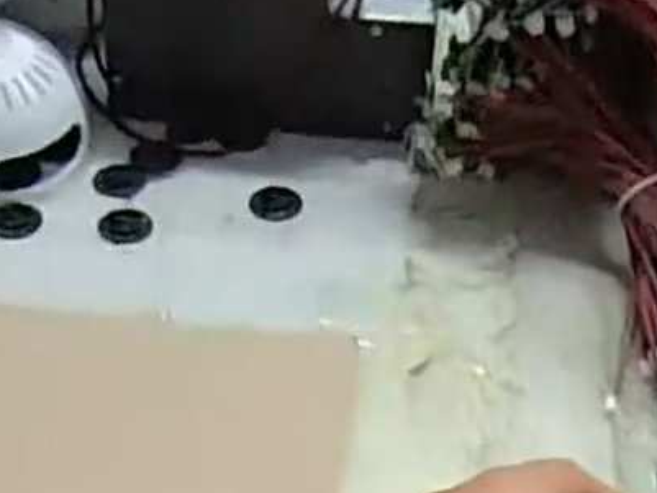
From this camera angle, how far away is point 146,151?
664 mm

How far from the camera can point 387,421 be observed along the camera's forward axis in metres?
0.53

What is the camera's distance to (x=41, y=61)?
62.3 cm

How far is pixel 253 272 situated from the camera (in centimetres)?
58.9

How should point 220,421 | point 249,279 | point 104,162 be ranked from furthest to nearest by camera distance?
point 104,162
point 249,279
point 220,421

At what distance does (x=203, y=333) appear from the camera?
1.836ft

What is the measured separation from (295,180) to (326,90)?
5.0 cm

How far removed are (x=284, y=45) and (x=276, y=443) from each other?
215mm

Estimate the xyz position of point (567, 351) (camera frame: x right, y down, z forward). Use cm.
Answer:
(10.3, 4.5, 56.5)

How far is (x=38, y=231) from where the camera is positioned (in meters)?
0.61

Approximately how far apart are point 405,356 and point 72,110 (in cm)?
21.0

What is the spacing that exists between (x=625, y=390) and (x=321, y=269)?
0.470ft

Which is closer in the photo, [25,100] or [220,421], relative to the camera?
[220,421]

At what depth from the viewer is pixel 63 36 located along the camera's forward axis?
690mm

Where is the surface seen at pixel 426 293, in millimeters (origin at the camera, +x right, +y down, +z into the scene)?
(44, 21, 585)

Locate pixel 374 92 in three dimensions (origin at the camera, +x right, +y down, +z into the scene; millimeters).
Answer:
(23, -78, 655)

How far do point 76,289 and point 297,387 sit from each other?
116 millimetres

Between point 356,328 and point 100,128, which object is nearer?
point 356,328

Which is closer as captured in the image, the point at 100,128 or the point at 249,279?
the point at 249,279

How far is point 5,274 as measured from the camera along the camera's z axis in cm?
58.6

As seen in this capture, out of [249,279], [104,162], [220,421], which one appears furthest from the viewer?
[104,162]

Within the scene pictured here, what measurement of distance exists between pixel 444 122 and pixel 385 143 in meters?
0.06

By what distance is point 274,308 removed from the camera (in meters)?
0.57
